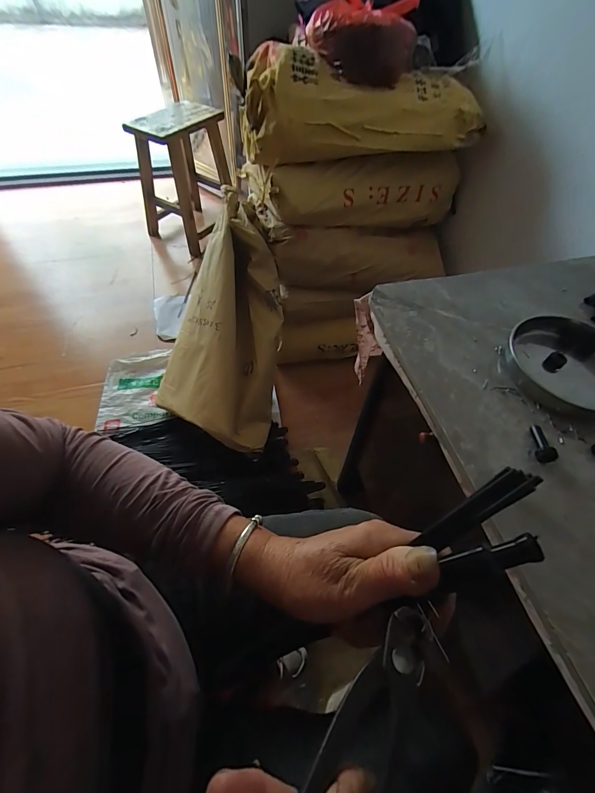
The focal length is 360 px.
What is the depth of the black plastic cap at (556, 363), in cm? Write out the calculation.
Edges: (545, 371), (563, 354)
Actual size ~ 3.0 cm
Apparent size = sqrt((563 - 545)**2 + (371 - 354)**2) = 25 px
Depth = focal length * actual size / apparent size = 360 * 3.0 / 25 = 43.2 cm
